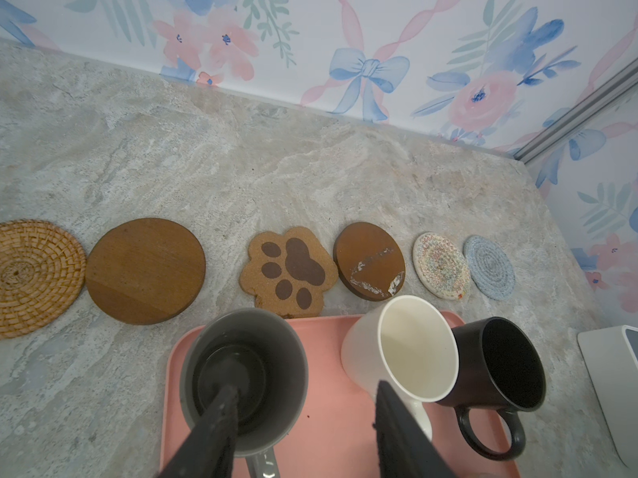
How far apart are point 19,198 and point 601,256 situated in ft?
3.05

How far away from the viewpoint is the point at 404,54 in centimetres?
45.8

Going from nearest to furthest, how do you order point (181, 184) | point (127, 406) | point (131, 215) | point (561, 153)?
1. point (127, 406)
2. point (131, 215)
3. point (181, 184)
4. point (561, 153)

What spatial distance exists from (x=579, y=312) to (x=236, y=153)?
2.043 ft

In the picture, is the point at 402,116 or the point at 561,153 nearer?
the point at 402,116

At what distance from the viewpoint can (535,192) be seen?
621 millimetres

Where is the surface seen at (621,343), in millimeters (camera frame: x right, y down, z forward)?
(457, 149, 434)

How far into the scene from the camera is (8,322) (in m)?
0.21

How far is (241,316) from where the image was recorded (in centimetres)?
18.3

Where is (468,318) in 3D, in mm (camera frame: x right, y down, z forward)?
(213, 108, 396)

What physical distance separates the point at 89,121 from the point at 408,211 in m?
0.46

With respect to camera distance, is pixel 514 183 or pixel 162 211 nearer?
pixel 162 211

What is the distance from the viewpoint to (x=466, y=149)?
23.41 inches

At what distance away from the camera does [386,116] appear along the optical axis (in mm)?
552

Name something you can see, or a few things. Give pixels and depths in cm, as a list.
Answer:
- grey-blue coaster (489, 266): 45.1 cm
- scuffed wooden round (369, 265): 36.2 cm
- paw coaster (290, 269): 32.4 cm
- cream woven coaster (442, 265): 41.6 cm

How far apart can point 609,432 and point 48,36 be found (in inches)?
36.65

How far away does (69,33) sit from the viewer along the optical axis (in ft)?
1.14

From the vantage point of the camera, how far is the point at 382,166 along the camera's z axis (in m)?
0.47
